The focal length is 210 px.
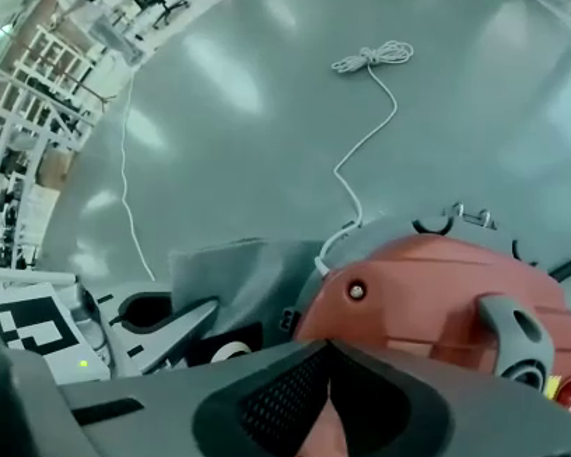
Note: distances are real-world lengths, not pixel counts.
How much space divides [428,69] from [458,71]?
10.5cm

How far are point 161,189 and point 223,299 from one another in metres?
0.810

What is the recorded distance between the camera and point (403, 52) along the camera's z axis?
54.0 centimetres

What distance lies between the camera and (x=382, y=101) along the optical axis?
1.808ft

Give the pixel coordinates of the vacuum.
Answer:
(444, 294)

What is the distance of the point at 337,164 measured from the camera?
22.22 inches

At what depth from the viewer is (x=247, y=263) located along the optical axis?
222mm

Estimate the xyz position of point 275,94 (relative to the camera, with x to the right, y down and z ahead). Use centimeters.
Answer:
(-5.4, -48.8, 71.4)

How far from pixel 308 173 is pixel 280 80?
1.428 feet

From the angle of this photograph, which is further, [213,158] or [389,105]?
[213,158]

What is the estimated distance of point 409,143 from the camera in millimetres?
496

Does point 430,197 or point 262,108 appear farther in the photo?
point 262,108

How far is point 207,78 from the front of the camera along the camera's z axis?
0.914 m

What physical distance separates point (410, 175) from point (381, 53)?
0.476m

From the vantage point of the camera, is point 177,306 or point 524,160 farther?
point 524,160

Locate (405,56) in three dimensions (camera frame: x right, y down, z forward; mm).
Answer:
(378, -607, 540)

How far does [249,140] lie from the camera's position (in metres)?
0.707

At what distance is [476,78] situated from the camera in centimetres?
43.9
